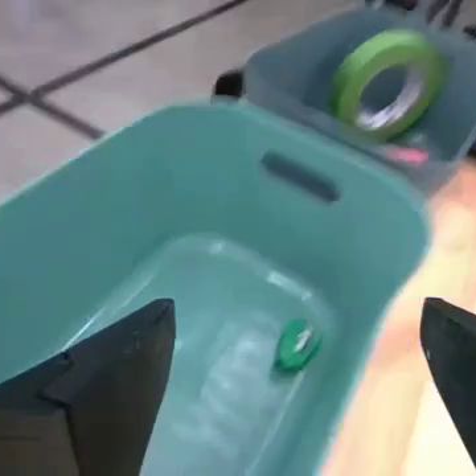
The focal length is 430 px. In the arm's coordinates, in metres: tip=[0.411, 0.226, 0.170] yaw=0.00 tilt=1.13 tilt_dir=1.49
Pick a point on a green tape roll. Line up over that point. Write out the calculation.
Green tape roll: at (398, 48)
Going straight down, the gripper lands: below the picture
Error right in the picture ≈ 0.134 m
Error up in the picture ≈ 0.366 m
Picture right, in the arm's axes = (cos(yaw), sin(yaw)) = (cos(0.00), sin(0.00)) = (1.000, 0.000)
Picture up, in the arm's axes = (-sin(yaw), cos(yaw)) = (0.000, 1.000)
Move = error right × picture right + error up × picture up = 0.134 × (1.000, 0.000) + 0.366 × (0.000, 1.000) = (0.134, 0.366) m
New position = tip + move = (0.411, 0.226) + (0.134, 0.366) = (0.545, 0.592) m
Distance to move = √(0.134² + 0.366²) = 0.390 m
Already lined up (within 0.02 m)? 0.390 ≥ 0.02, so no
